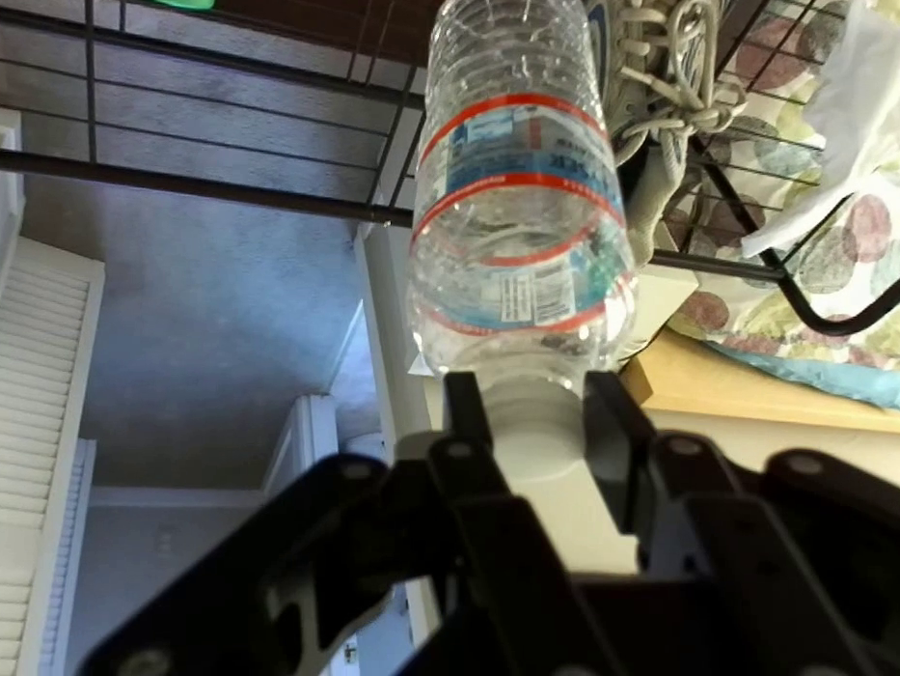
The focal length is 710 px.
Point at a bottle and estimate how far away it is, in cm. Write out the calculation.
Location: (524, 208)
Opposite edges: (413, 230), (624, 230)
Apparent size = 624 - 413 = 211 px
True size ≈ 5.9 cm
Depth = focal length * true size / apparent size = 710 * 5.9 / 211 = 19.9 cm
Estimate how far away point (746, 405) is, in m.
1.619
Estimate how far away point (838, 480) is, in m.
0.115
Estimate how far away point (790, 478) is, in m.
0.118
